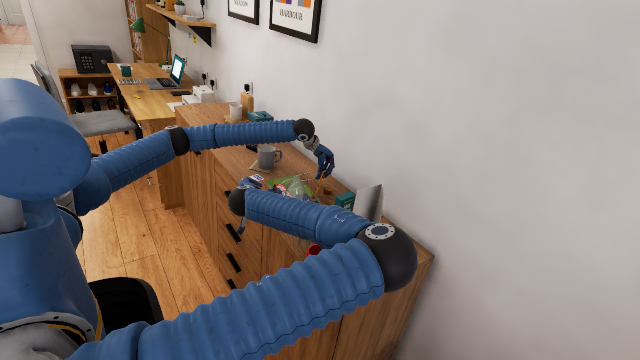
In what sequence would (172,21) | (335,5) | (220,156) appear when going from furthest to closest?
1. (172,21)
2. (220,156)
3. (335,5)

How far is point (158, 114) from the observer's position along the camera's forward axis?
7.003 ft

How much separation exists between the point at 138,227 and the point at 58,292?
1981 millimetres

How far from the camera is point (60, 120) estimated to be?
40.6 centimetres

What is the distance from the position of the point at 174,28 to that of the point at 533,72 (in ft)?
11.070

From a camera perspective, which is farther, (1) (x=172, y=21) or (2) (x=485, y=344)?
(1) (x=172, y=21)

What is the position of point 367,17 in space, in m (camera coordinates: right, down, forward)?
(0.166, -0.569, 1.106)

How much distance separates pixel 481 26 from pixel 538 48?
6.06 inches

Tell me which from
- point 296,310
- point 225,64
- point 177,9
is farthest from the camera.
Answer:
point 177,9

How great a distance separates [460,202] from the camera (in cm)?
95.3

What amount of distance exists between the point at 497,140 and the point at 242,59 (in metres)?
1.660

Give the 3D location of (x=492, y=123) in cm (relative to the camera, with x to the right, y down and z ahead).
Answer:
(45.4, -14.9, 83.1)

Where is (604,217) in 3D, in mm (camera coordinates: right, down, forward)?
(612, 81, 680)

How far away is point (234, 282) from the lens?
65.63 inches

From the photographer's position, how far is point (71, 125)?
16.59 inches

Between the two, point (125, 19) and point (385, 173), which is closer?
point (385, 173)

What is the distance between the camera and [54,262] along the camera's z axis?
47.3 centimetres

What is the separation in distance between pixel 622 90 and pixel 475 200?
40.3 cm

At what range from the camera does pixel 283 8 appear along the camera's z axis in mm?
1486

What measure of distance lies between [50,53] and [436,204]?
441.9cm

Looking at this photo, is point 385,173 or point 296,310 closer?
point 296,310

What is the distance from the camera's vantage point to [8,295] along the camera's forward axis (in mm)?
399

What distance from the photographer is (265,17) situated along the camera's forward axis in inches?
65.91
